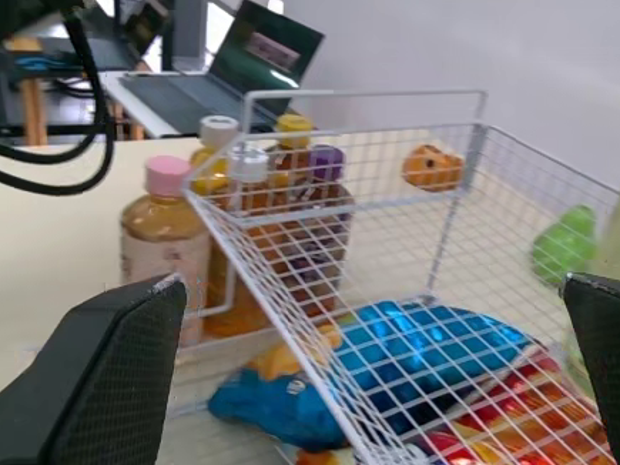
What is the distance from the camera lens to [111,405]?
0.069 m

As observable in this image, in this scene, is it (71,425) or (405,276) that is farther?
(405,276)

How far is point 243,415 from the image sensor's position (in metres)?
0.353

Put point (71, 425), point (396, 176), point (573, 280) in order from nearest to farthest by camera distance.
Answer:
point (71, 425), point (573, 280), point (396, 176)

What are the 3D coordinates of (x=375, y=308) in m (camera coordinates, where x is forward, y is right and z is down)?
(0.351, 0.042, 0.048)

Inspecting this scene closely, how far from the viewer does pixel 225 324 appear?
440 mm

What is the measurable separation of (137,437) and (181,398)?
0.336 metres

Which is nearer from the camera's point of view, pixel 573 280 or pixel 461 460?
pixel 573 280

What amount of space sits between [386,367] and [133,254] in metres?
0.187

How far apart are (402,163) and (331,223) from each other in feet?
1.344

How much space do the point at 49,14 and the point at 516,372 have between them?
1.069ft

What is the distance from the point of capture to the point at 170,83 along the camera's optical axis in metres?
1.374

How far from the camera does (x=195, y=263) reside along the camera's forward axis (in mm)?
400

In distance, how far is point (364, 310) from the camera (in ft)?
1.149

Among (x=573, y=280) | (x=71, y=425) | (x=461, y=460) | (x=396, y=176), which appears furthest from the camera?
(x=396, y=176)

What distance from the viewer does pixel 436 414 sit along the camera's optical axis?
33.2 cm

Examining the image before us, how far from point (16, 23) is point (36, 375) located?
0.231 meters

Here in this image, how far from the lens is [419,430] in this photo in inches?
11.66

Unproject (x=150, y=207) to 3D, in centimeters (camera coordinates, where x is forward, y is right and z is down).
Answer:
(38.3, -10.8, -1.7)

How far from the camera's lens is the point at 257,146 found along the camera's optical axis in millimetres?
422

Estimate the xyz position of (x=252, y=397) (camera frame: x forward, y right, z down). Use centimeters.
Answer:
(34.5, -3.5, 10.2)

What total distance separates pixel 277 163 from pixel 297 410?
197 millimetres
